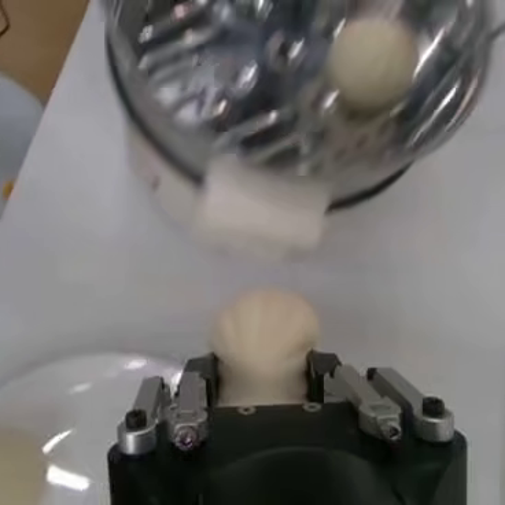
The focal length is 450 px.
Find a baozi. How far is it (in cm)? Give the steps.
Location: (378, 55)
Endpoints: (327, 64), (417, 64)
Size in the image = 417 − 327 = 90 px
Real size ≈ 7.3 cm
Depth = focal length × real size / size in the image = 450 × 7.3 / 90 = 36.5 cm
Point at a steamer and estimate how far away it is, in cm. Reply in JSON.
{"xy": [264, 83], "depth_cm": 38.0}
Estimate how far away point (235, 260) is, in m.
0.504
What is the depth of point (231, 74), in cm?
37.7
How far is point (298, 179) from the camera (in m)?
0.306
